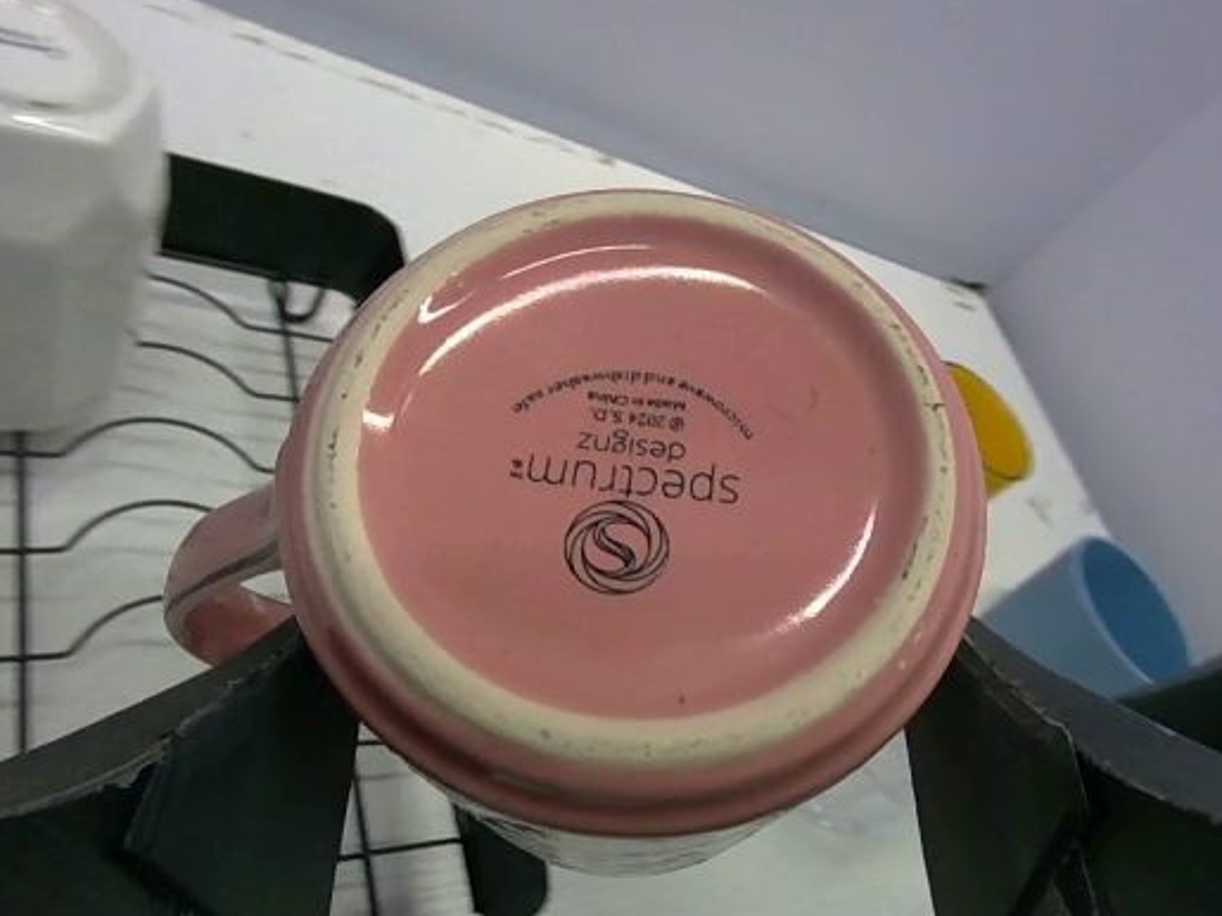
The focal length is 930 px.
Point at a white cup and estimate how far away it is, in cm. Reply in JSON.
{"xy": [39, 124], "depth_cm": 22.5}
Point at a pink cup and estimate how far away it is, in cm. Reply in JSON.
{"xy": [618, 516], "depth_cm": 10.6}
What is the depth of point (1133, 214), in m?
0.852
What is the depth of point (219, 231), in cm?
36.6
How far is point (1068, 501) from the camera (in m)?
0.776
